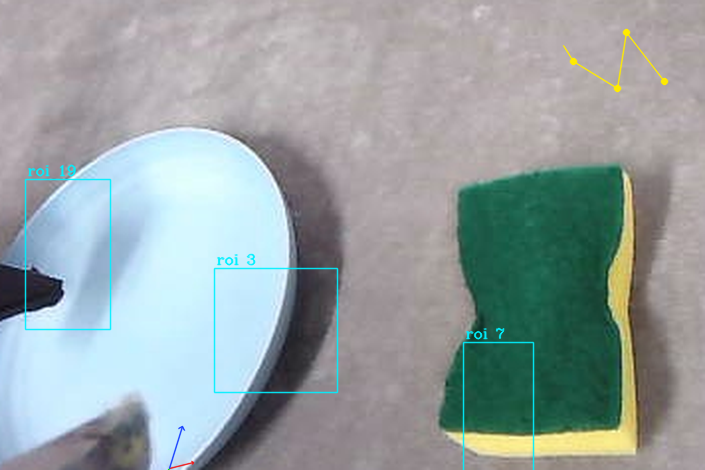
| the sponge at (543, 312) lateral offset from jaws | 2.9 cm right |
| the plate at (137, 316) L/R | Left |
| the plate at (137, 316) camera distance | 43.8 cm |
